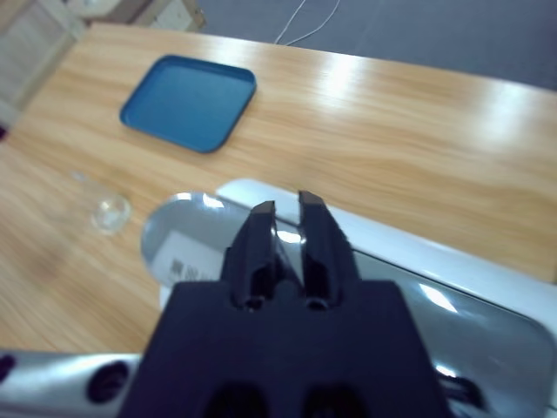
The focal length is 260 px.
The 3D distance between the spot at pixel 157,278 and the spot at pixel 210,32 comes to 2152 mm.
The spot at pixel 513,131 and the spot at pixel 445,264 sit about 345 mm from each other.
In this image, the depth of the spot at pixel 210,32 is roughly 1757 mm.
The range from the camera to the spot at pixel 459,322 is 90 mm.
The distance from the camera to the spot at pixel 194,61 exceeds that to the spot at pixel 363,199 by 144 mm.
Judging by eye, the spot at pixel 157,278 is 119 mm from the camera.
The spot at pixel 445,264 has a depth from the camera of 106 mm.
The depth of the spot at pixel 513,131 is 328 mm.
